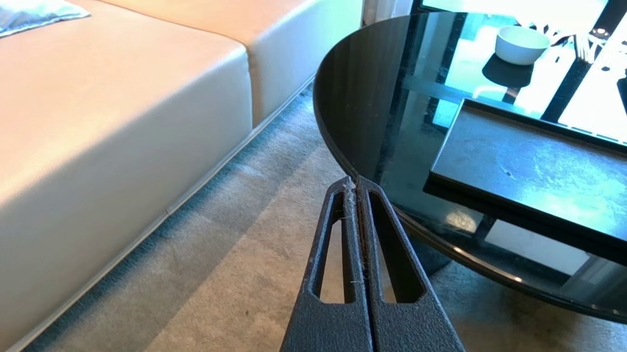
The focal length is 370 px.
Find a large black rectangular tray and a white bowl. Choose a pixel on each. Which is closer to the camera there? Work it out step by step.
Large black rectangular tray: pixel (590, 190), depth ≈ 54.9 cm
White bowl: pixel (522, 43), depth ≈ 86.6 cm
Comparison: 54.9 < 86.6
Closer: large black rectangular tray
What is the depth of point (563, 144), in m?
0.63
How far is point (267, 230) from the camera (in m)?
1.04
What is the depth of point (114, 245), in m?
0.75
